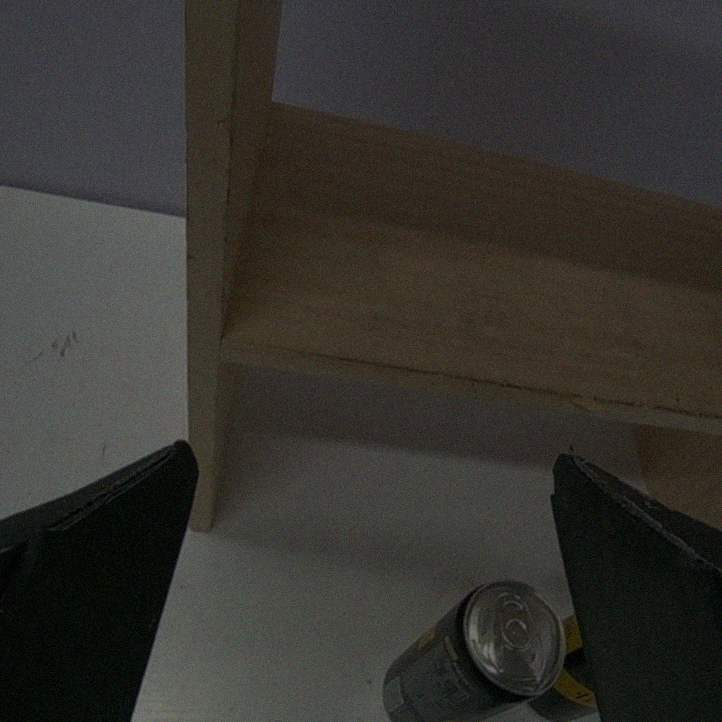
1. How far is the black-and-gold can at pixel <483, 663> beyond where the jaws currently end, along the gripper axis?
About 0.7 cm
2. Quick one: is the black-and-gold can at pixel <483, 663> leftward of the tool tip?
Nope
